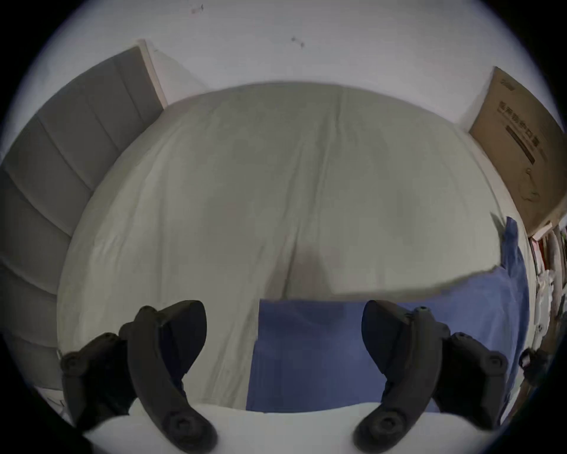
Input: Say the depth of the point at (263, 310).
Output: 13.8 centimeters
Input: i need the depth for the point at (227, 159)
Output: 23.6 centimeters
Input: dist the point at (227, 159) to the point at (258, 253)?
Output: 16.1 centimeters
Input: How far is it from the point at (332, 300) over to the point at (263, 310)?
Output: 6.3 centimeters
